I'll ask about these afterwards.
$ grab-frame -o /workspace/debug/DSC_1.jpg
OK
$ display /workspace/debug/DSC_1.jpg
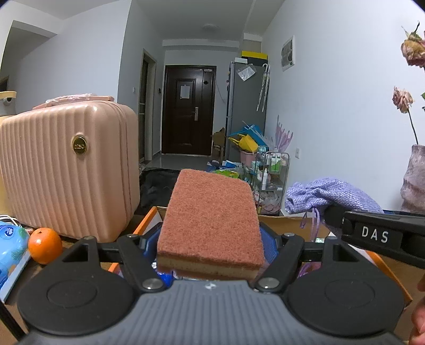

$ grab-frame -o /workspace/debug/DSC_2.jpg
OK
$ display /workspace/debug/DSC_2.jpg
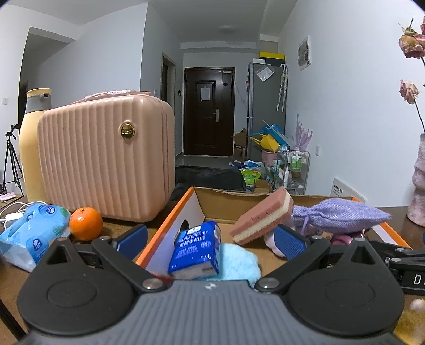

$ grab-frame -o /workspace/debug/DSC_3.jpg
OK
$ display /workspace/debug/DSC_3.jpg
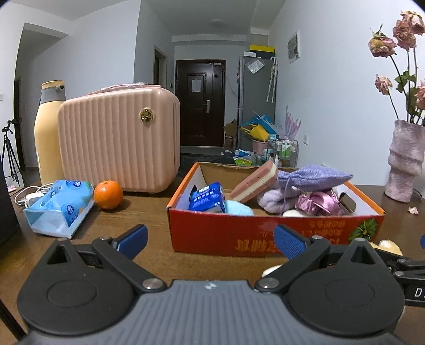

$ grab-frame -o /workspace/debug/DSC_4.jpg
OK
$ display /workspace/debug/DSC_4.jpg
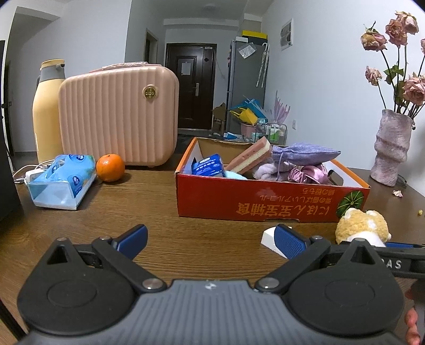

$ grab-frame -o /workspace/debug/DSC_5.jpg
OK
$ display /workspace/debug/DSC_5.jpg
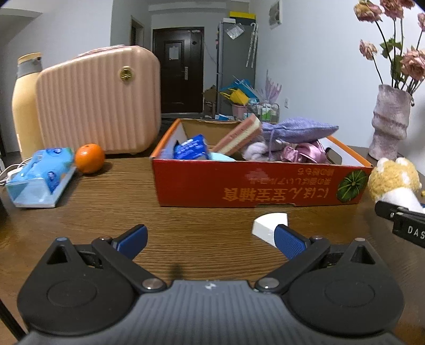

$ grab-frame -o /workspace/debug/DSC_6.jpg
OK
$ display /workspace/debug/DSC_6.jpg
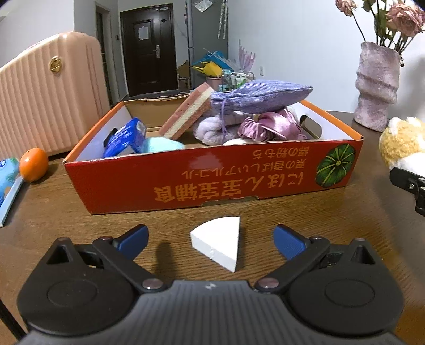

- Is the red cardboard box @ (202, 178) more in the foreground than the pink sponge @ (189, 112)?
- yes
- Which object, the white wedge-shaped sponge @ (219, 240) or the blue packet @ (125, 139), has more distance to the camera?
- the blue packet
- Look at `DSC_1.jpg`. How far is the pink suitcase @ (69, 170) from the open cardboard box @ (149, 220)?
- about 0.14 metres
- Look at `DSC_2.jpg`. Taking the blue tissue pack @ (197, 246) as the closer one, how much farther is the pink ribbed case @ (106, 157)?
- about 0.09 metres
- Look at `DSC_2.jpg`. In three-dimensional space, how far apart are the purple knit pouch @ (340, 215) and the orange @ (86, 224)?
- about 0.37 metres
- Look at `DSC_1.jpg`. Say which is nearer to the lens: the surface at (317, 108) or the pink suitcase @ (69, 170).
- the pink suitcase @ (69, 170)
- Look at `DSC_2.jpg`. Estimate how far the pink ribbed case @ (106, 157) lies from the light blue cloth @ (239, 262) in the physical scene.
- about 0.27 metres
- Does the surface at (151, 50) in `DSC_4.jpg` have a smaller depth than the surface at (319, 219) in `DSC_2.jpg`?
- no
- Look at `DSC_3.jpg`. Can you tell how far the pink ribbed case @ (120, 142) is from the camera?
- about 0.38 metres
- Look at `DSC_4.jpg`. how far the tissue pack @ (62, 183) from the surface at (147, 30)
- about 3.57 metres
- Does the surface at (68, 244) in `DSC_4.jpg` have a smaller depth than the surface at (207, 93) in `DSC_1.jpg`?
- yes
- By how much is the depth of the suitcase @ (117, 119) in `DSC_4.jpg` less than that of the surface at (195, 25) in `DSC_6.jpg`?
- 1.74 metres
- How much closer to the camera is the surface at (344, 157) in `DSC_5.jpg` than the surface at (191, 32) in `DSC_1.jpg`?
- 2.90 metres
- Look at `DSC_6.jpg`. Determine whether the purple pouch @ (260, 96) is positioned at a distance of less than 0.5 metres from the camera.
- yes
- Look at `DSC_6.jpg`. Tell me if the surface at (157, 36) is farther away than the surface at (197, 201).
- yes
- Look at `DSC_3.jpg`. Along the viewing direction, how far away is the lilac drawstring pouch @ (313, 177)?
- about 0.29 metres
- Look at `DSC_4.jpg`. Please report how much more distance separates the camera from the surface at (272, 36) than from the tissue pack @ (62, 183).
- about 1.97 metres
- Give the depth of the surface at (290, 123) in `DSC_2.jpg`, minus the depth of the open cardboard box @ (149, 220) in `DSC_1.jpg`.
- 2.15 metres
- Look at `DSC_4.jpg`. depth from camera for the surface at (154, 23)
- about 2.84 metres
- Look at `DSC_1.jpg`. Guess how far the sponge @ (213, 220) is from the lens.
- about 0.13 metres
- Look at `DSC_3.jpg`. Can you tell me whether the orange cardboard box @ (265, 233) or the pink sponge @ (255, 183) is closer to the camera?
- the orange cardboard box
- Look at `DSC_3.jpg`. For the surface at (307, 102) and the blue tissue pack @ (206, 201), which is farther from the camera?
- the surface at (307, 102)
